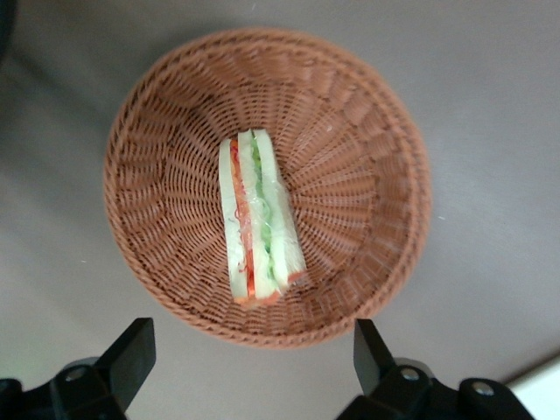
| shallower of the spot at (57,323) and the spot at (405,102) | the spot at (405,102) |
| shallower of the spot at (17,341) and the spot at (469,39) | the spot at (469,39) |
| lens-to-spot at (388,34) distance | 29 centimetres |
| the spot at (72,17) z-depth | 32 centimetres |
| line length the spot at (405,102) to the spot at (17,341) | 57 centimetres |
| the spot at (388,34) to the spot at (131,45) straight line | 24 centimetres |
| the spot at (131,45) camera range | 32 centimetres |
